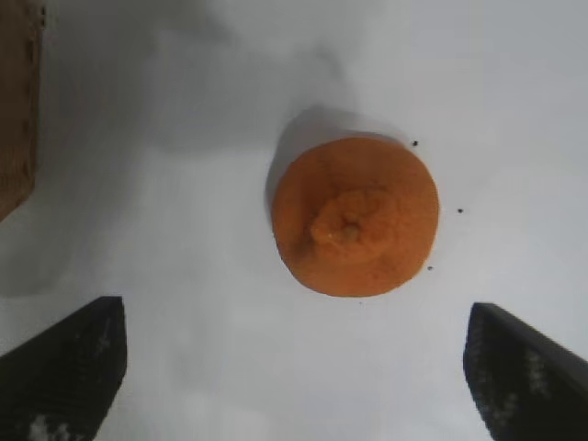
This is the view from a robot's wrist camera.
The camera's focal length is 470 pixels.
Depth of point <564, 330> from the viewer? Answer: roughly 11.4 inches
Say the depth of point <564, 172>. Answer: roughly 11.3 inches
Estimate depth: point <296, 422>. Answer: roughly 12.2 inches
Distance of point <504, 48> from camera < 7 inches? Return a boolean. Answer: false
